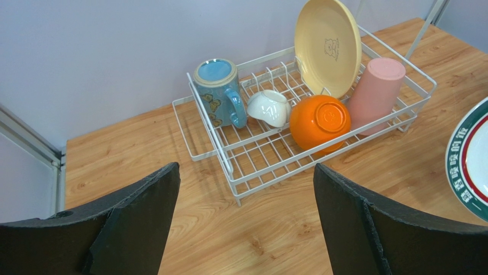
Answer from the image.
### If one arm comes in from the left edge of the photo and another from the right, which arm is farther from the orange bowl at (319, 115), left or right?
left

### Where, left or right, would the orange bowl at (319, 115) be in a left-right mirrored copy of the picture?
left

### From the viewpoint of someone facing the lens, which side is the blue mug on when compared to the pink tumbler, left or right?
right

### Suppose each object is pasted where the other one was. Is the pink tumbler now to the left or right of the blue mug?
left

